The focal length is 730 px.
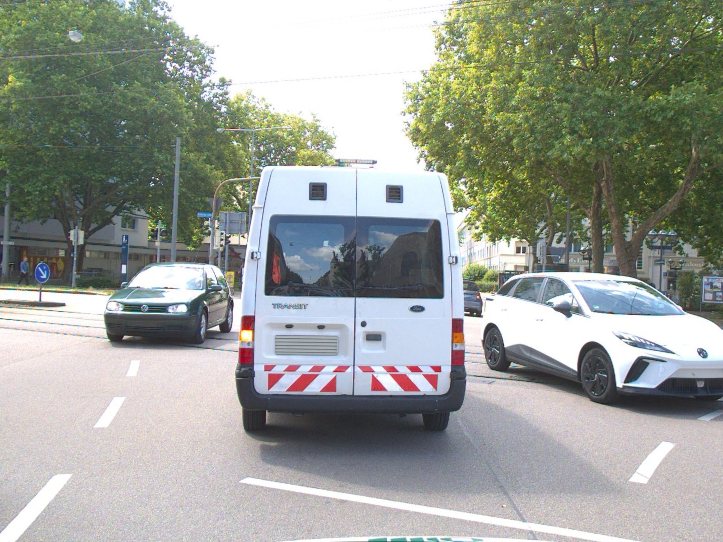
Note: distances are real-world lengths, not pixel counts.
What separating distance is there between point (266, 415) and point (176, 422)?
141cm

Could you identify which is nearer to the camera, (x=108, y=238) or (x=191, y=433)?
(x=191, y=433)

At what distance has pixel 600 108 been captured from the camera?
28.7 metres

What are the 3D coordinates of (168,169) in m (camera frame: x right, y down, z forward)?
(-12.53, -6.27, 47.78)

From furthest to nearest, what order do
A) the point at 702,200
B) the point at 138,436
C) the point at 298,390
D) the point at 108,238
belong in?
the point at 108,238, the point at 702,200, the point at 138,436, the point at 298,390

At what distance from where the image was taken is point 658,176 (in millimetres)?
42150

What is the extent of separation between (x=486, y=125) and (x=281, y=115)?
42466 millimetres

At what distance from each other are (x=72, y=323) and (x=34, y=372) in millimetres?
7593

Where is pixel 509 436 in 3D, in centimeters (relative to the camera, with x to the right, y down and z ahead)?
(138, 147, 677)

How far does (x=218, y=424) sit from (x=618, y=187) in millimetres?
37054

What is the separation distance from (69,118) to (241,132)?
12.5 meters

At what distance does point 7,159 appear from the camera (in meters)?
45.8

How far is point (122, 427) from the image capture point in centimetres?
676

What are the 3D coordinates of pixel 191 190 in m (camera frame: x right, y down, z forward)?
(-11.62, -5.26, 50.46)

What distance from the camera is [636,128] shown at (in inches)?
1094

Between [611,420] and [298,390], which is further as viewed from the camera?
[611,420]

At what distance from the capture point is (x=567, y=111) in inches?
1075

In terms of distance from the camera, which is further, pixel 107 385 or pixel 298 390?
pixel 107 385

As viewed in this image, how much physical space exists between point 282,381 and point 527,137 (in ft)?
80.4

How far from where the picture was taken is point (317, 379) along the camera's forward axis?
229 inches

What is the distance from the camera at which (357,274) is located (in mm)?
8466

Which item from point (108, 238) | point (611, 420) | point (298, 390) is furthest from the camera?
point (108, 238)

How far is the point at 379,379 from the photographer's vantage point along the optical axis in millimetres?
5917
